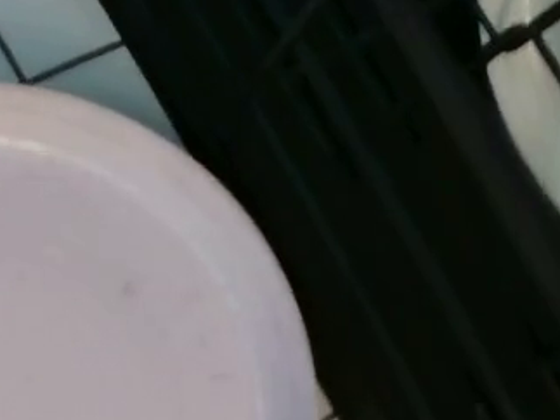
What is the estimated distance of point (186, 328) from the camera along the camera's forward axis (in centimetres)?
35.4

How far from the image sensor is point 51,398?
341 millimetres

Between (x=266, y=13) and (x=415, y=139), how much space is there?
7.7 cm

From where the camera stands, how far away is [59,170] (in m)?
0.353

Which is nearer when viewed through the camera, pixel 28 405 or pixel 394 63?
pixel 28 405

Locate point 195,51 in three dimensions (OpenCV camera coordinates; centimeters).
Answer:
(-3.2, -6.0, 39.7)

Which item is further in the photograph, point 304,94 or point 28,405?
point 304,94

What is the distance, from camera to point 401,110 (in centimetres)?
41.7

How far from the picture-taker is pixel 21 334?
34.3cm

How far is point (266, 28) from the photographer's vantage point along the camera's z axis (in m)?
0.409

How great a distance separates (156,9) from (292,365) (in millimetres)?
146

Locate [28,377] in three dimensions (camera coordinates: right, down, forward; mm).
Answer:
(-82, 55, 340)

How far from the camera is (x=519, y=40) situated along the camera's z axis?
0.383m

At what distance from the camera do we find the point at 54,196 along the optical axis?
0.353 m

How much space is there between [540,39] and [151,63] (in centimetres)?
14.3

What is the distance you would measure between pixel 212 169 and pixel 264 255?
4.4cm

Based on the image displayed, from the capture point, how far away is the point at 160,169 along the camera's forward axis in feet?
1.164

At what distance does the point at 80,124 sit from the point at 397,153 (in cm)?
12.8

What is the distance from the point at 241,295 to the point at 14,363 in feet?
0.255

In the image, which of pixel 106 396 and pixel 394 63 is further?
pixel 394 63

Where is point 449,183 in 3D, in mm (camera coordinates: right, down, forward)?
(67, -11, 417)
